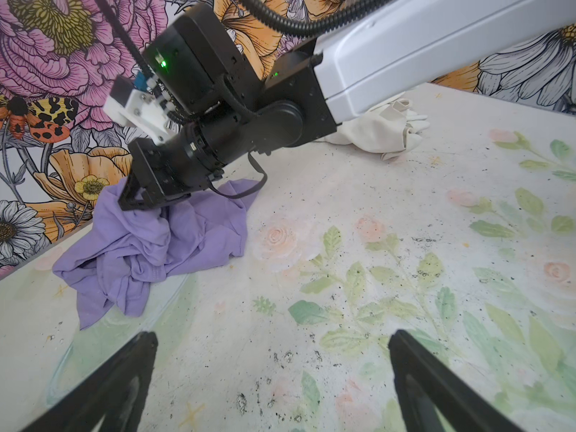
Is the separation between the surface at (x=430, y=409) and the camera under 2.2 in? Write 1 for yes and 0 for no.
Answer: 0
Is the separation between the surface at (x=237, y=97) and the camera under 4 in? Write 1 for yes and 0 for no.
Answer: 0
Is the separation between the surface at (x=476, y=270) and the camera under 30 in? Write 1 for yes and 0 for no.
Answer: 1
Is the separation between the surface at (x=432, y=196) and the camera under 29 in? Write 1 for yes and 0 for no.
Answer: 1
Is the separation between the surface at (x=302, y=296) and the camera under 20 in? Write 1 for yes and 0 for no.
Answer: 1
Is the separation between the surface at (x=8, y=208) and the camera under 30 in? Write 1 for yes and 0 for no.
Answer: 1
